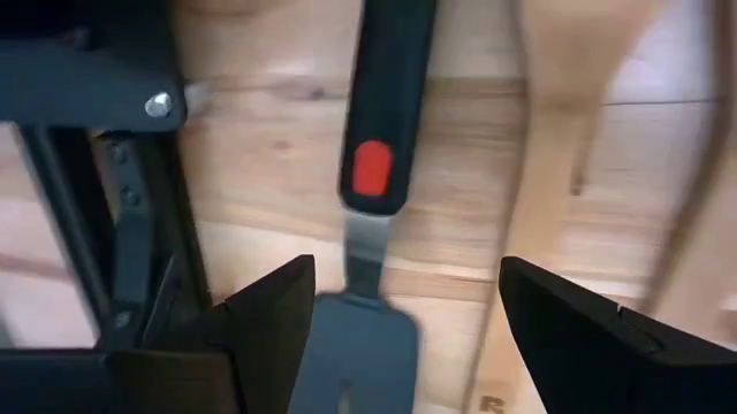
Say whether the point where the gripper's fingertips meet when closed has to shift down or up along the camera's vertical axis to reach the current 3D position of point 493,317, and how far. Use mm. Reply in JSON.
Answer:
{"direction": "down", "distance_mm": 35}

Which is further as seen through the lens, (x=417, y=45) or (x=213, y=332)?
(x=417, y=45)

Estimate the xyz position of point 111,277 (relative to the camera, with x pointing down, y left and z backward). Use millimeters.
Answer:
(36, 137, -194)

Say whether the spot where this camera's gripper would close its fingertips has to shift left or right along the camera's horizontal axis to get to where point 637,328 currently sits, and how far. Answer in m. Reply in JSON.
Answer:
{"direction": "right", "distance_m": 0.036}

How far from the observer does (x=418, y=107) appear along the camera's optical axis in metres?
0.13

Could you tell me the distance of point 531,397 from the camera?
0.21 meters

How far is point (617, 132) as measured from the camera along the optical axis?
0.14 meters

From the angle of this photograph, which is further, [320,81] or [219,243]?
[219,243]

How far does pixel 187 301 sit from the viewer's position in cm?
20.1

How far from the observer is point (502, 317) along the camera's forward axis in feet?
0.61

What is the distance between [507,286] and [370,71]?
79mm

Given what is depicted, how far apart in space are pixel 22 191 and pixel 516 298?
248 mm

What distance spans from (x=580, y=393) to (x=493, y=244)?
10.2 cm

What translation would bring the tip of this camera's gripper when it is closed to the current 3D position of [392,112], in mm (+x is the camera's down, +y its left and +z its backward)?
(-52, 3, -15)

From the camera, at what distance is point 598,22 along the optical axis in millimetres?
121

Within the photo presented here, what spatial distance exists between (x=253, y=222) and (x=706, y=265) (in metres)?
0.20

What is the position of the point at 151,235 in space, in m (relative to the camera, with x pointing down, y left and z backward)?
(0.012, 0.100, -0.169)

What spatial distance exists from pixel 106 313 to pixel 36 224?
3.54 inches

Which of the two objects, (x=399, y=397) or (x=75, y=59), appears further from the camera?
(x=399, y=397)

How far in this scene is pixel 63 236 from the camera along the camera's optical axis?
0.613ft

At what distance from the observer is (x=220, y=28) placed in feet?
0.49

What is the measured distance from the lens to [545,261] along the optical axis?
168 millimetres

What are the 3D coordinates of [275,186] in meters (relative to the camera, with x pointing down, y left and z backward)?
(-0.011, 0.046, -0.179)

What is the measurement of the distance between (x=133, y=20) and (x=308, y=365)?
7.02 inches

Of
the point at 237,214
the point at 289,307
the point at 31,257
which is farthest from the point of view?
the point at 31,257

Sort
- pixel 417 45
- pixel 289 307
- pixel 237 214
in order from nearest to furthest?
pixel 289 307 → pixel 417 45 → pixel 237 214

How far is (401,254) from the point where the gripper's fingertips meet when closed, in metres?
0.07
